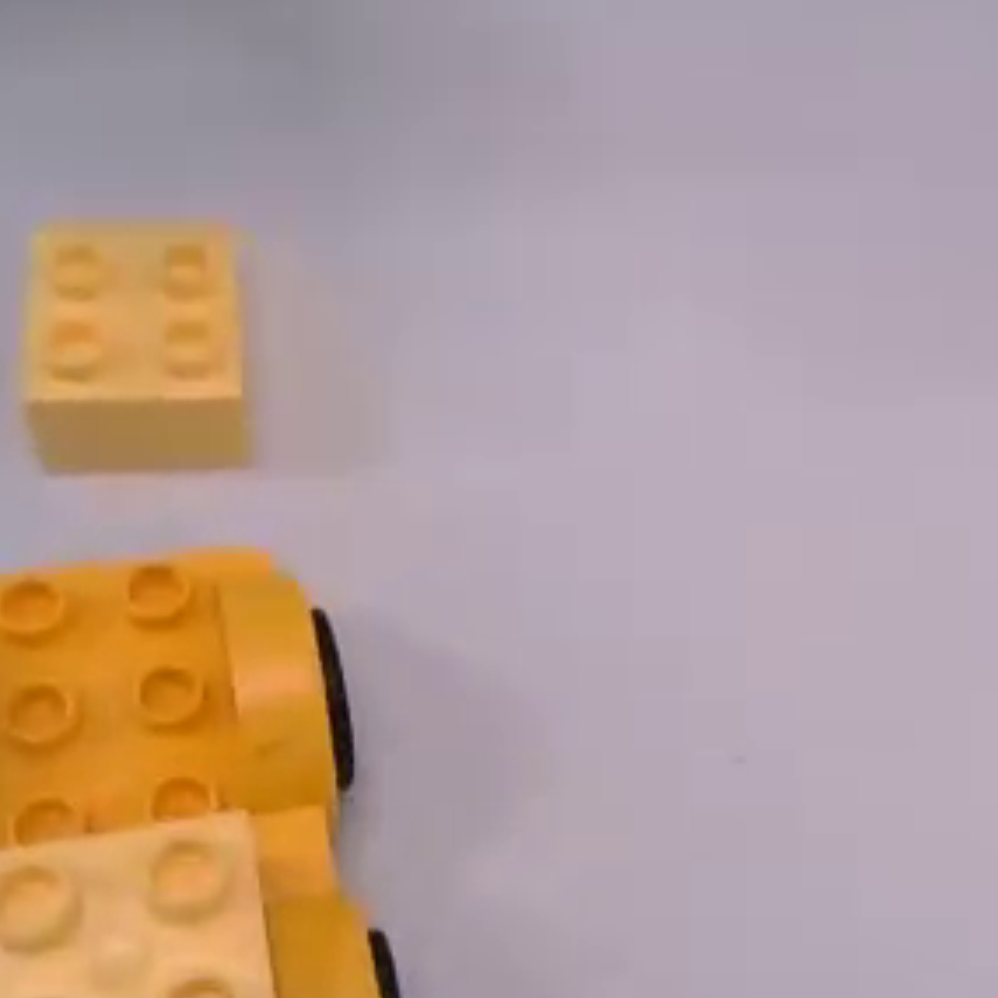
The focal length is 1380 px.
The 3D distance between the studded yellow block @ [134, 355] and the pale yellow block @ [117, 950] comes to 10 centimetres.
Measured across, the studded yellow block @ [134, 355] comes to 3 centimetres.
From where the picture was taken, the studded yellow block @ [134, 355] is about 21 centimetres away.
